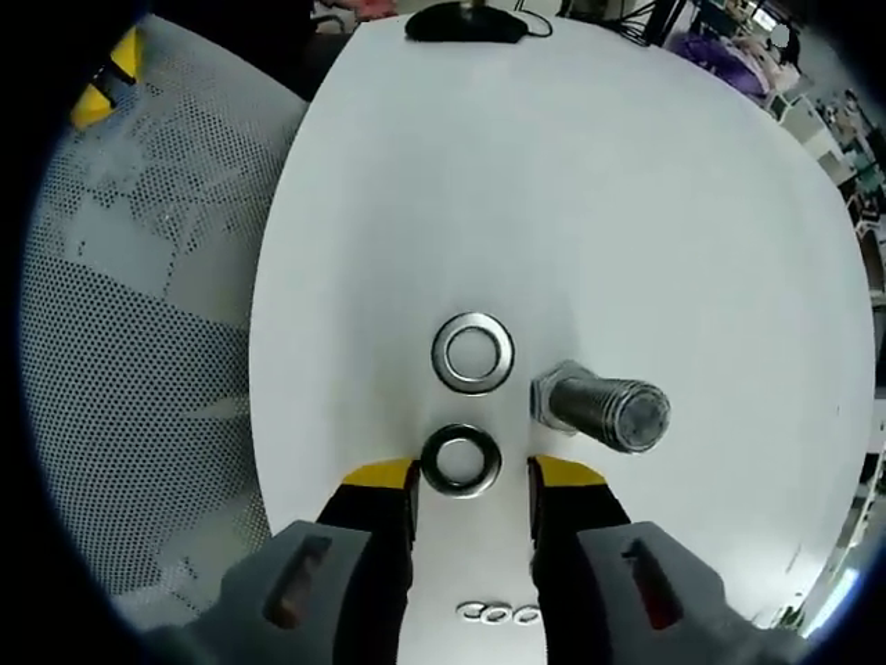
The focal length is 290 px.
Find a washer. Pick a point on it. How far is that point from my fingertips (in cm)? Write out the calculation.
Where the fingertips would meet: pixel (483, 451), depth ≈ 12.8 cm
Washer: pixel (481, 384), depth ≈ 13.0 cm
Forward = object depth − fingertip depth = 13.0 − 12.8 = 0.2 cm
Right of the fingertips ≈ -0.2 cm
Down from the fingertips ≈ -3.2 cm
Distance = √(forward² + right² + down²) = √(0.2² + (-0.2)² + (-3.2)²) = 3.2 cm
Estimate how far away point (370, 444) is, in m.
0.129
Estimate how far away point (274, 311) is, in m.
0.140
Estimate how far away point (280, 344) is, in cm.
13.7
